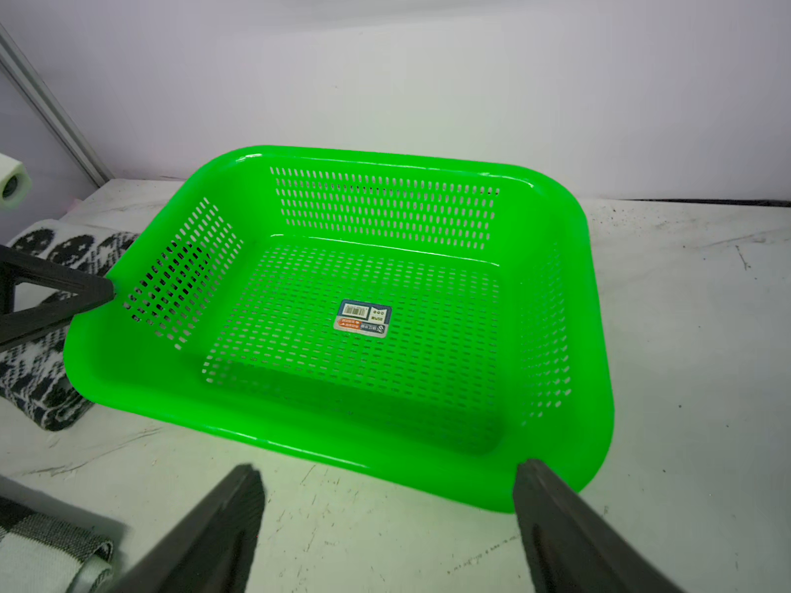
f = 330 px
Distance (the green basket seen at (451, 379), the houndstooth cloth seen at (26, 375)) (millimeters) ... 411
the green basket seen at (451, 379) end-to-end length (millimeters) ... 380
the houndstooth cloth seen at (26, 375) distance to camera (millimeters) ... 323
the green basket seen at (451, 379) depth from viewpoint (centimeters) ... 30
